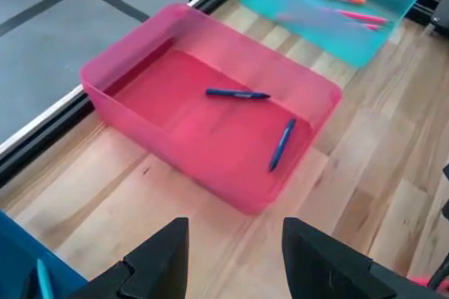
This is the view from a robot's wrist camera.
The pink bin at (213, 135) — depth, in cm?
43 centimetres.
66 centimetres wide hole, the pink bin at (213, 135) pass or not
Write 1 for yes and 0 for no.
1
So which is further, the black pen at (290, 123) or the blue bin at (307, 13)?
The blue bin is deeper.
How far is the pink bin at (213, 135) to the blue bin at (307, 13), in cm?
Just about 26 centimetres.
